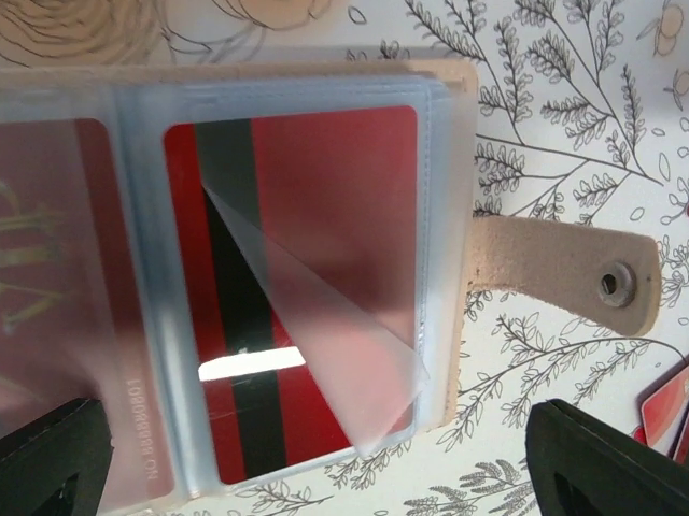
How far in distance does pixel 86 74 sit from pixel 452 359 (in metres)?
0.115

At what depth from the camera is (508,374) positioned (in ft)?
0.518

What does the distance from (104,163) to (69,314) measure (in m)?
0.030

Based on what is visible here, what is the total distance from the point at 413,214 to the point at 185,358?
0.198ft

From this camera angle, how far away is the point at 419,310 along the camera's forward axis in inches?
4.71

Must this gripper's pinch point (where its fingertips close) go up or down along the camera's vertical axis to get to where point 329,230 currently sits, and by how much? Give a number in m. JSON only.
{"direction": "up", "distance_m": 0.040}

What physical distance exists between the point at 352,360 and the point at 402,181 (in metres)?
0.044

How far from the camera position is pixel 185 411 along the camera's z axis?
0.331ft

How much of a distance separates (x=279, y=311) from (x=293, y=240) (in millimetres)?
16

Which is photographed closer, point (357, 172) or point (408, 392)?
point (357, 172)

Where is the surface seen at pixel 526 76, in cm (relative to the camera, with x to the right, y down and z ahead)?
(4.8, -4.8, 12.6)

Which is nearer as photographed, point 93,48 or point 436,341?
point 93,48

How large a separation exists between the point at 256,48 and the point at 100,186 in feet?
0.139

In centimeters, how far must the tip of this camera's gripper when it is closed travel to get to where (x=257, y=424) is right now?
2.1

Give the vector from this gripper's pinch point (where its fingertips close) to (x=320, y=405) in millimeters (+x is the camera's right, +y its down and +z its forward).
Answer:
(-1, 2, 19)

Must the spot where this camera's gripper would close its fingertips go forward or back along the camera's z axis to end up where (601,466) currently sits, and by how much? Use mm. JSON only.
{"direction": "back", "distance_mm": 22}

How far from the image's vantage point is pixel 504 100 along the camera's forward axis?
0.125 m

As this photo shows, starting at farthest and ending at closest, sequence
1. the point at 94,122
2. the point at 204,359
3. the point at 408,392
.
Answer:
1. the point at 408,392
2. the point at 204,359
3. the point at 94,122

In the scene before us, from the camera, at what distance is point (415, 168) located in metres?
0.106

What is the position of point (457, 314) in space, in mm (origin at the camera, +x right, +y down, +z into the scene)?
(31, 16, 131)

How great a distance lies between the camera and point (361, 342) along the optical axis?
113mm

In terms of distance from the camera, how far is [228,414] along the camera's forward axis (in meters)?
0.105

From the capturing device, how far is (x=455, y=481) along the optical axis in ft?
0.534

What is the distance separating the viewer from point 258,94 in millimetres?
87

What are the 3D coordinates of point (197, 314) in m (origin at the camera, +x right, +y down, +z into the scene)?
(-0.031, 0.012, 0.095)

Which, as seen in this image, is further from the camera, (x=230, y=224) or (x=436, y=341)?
(x=436, y=341)

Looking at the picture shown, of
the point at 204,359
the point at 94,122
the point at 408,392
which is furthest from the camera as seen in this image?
the point at 408,392
